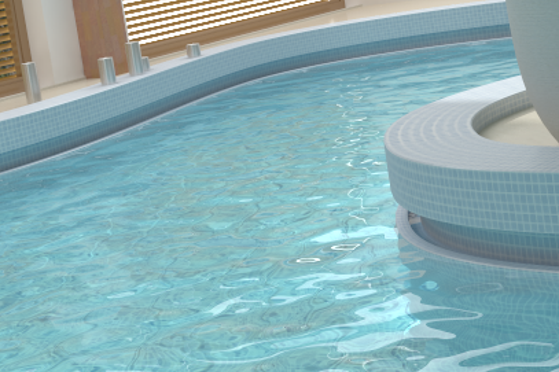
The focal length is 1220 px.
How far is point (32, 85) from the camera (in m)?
9.010
